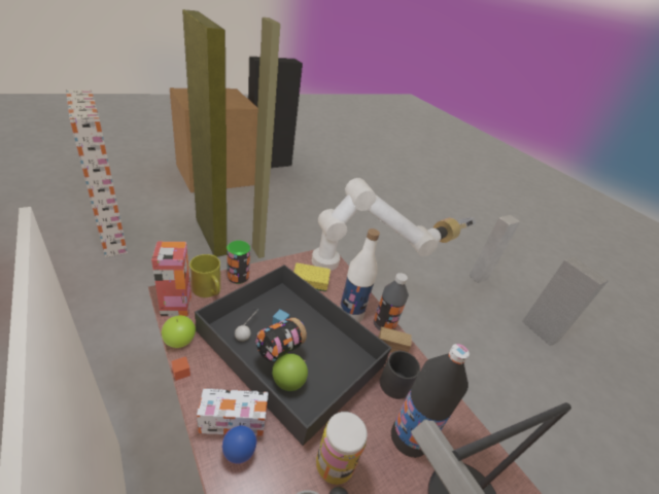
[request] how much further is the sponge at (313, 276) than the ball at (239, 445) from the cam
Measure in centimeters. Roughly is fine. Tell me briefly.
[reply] Looks like 45 centimetres.
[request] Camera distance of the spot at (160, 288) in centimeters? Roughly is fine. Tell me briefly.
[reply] The depth is 94 centimetres.
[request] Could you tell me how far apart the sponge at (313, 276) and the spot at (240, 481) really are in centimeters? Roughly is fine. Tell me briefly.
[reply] About 58 centimetres, straight-line.
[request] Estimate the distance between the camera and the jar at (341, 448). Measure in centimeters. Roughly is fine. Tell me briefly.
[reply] Depth: 67 centimetres.
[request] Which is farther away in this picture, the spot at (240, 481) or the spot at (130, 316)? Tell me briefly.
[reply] The spot at (130, 316) is farther.
